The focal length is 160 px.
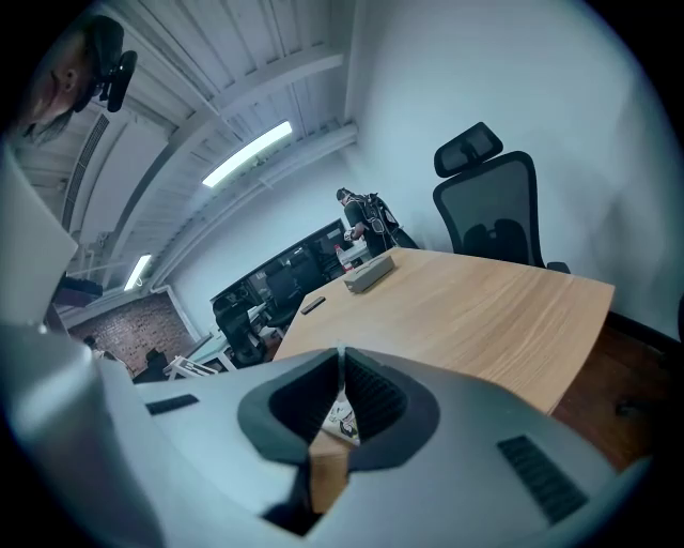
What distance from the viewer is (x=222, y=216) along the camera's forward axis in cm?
241.9

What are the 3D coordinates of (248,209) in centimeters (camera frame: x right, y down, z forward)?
(-182.5, -123.0, 279.6)

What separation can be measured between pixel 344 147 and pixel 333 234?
1.67 m

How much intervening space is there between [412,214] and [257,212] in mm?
2750

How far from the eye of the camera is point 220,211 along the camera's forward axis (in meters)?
2.32

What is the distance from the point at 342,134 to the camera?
2114 millimetres

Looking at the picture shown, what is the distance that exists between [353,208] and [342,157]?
1891mm

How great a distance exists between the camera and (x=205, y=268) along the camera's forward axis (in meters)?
2.96

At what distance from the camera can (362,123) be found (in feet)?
6.11

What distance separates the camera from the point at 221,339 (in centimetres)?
142.1

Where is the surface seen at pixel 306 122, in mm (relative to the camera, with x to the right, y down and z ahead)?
(-594, -2499, 2100)

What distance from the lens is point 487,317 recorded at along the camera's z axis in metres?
0.24

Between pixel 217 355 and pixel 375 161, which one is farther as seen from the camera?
pixel 375 161

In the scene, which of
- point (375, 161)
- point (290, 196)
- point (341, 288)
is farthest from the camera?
point (290, 196)

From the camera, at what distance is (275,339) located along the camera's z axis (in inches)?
105.71

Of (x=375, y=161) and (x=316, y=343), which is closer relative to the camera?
(x=316, y=343)

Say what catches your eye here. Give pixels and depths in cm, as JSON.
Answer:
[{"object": "pack", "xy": [343, 419], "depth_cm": 19.0}]

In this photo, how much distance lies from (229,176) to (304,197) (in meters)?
1.45
